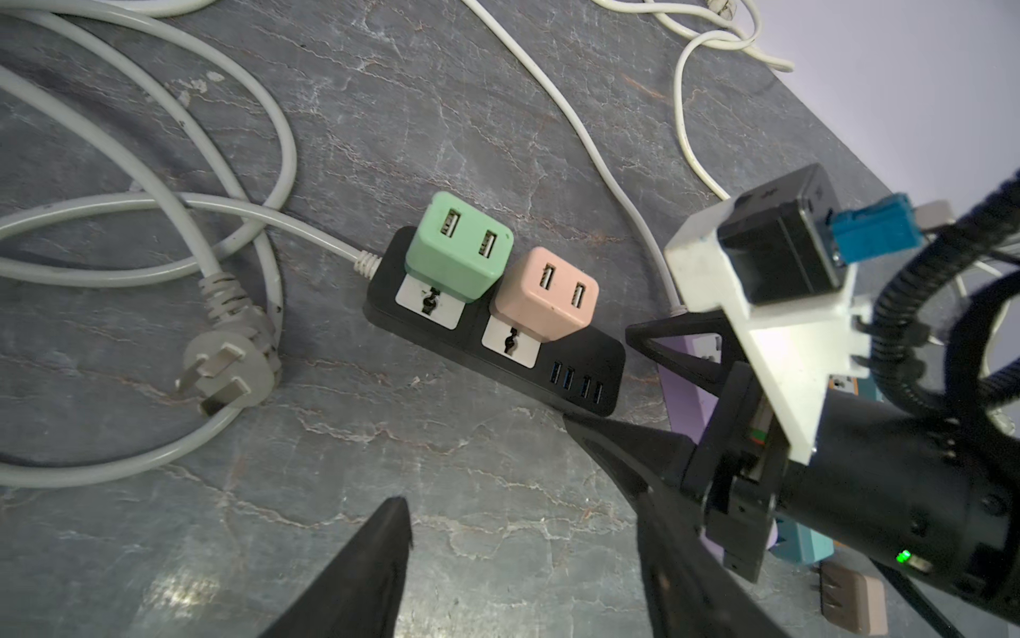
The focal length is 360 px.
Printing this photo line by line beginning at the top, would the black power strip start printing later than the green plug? yes
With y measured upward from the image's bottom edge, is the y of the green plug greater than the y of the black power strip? yes
